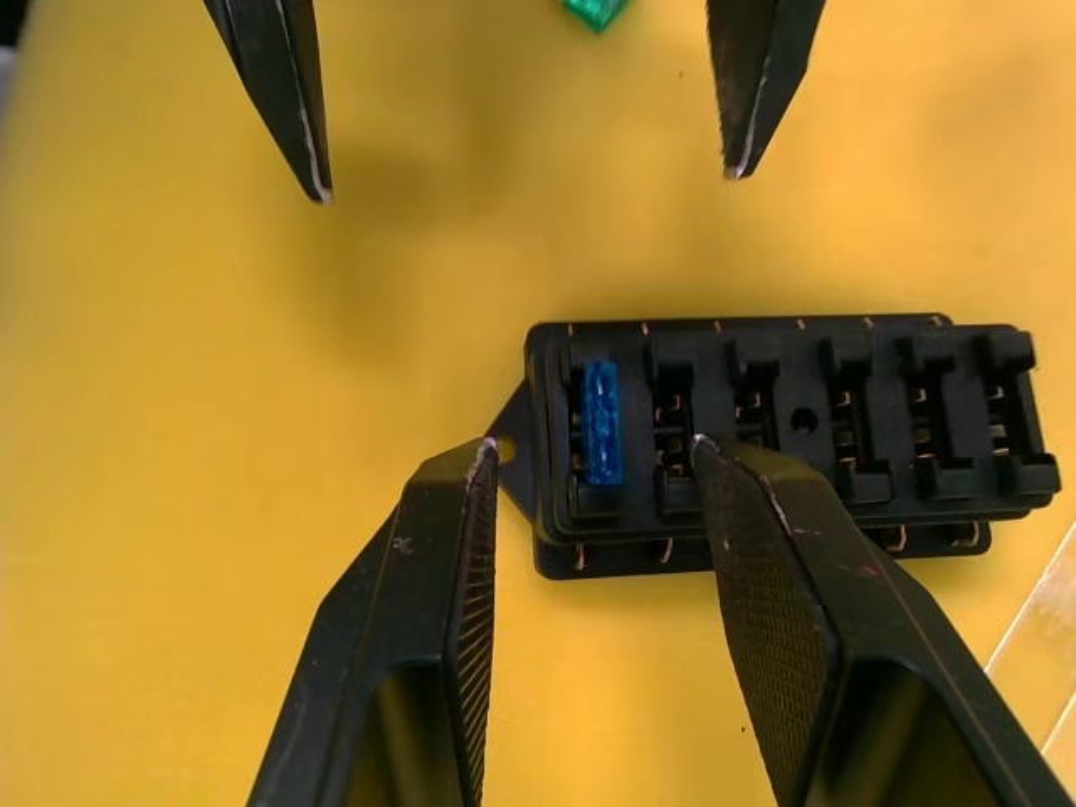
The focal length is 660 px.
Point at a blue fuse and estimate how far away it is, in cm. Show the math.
Pixel: (599, 374)
Endpoints: (598, 362), (604, 484)
Size in pixels = √((604 - 598)² + (484 - 362)²) = 122 px
True size ≈ 2.2 cm
Depth = focal length · true size / size in pixels = 660 · 2.2 / 122 = 11.9 cm
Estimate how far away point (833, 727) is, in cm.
6.0
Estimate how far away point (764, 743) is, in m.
0.075
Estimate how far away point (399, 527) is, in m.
0.070
